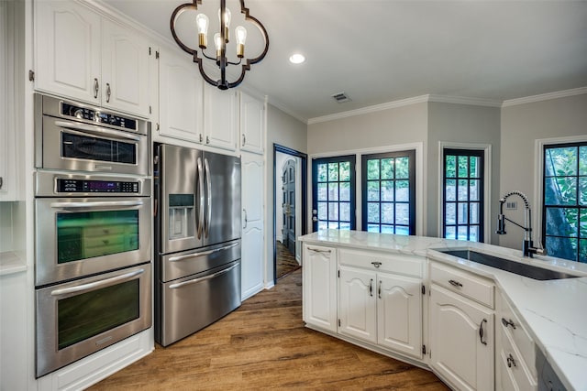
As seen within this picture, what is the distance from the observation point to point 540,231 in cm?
326

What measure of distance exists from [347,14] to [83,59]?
1.89 m

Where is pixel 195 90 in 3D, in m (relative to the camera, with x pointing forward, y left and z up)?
(2.39, 0.96, 1.04)

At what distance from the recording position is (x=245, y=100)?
9.80 feet

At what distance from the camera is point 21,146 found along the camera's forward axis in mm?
1464

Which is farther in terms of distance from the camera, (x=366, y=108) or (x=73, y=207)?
(x=366, y=108)

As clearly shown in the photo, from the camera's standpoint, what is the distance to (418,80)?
2869 millimetres

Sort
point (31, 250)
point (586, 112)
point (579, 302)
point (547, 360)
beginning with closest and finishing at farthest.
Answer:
1. point (547, 360)
2. point (579, 302)
3. point (31, 250)
4. point (586, 112)

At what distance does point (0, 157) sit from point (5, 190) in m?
0.21

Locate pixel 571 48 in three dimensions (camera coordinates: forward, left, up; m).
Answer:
(2.25, -2.58, 1.36)

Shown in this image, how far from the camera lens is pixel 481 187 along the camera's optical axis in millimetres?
3477

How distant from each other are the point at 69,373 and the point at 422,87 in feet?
14.0

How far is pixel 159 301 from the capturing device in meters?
2.10

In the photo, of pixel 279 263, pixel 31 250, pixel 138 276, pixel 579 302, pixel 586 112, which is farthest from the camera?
pixel 279 263

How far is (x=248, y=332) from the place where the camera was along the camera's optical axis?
236 cm

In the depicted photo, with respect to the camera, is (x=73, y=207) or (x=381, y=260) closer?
(x=73, y=207)

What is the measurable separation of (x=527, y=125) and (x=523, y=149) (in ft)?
1.06

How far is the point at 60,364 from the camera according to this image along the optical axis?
155 centimetres

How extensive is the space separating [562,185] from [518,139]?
2.56ft

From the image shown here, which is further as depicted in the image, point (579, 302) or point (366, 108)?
point (366, 108)

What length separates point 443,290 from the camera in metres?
1.70

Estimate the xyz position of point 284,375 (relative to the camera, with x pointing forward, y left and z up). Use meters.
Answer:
(1.82, 0.07, -1.35)

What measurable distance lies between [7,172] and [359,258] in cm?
247
